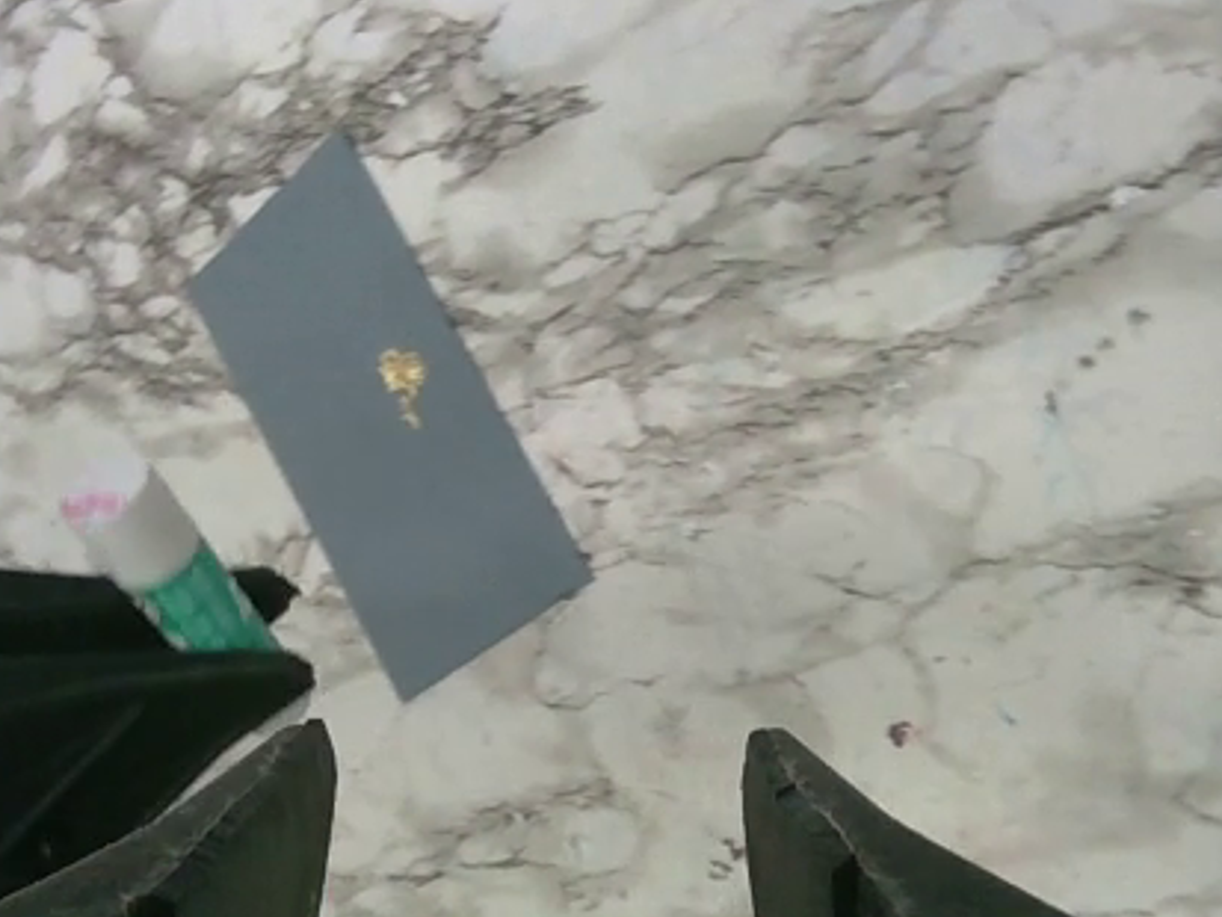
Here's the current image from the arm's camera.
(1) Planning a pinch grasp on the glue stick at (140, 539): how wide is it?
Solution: 1.9 cm, roughly.
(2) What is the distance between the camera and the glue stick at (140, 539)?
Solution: Looks like 23.7 cm.
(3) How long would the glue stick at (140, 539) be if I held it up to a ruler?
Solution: Estimated 4.6 cm.
